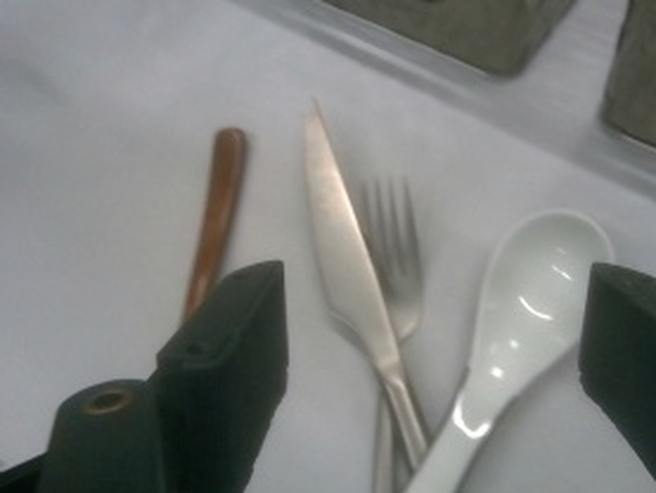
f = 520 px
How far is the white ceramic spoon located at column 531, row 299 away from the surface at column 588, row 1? 6.2 inches
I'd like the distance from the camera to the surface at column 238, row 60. 11.1 inches
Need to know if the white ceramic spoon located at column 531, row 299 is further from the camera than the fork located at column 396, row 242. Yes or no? no
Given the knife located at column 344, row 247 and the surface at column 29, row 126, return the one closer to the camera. the knife located at column 344, row 247
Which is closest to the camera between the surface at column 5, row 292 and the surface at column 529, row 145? the surface at column 529, row 145
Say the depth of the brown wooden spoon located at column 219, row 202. 9.4 inches
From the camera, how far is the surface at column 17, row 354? 9.5 inches
